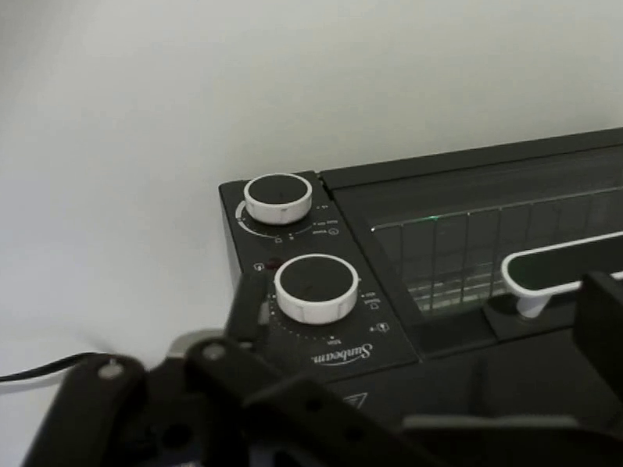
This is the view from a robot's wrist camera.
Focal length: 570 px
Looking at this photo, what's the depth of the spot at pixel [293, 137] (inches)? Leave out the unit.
16.1

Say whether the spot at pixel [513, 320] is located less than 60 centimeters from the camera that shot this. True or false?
true

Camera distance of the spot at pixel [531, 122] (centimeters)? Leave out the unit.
45.4

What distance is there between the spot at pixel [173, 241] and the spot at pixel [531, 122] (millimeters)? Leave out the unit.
294

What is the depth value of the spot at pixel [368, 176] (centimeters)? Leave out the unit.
39.8

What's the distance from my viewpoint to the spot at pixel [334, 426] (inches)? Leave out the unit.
3.4

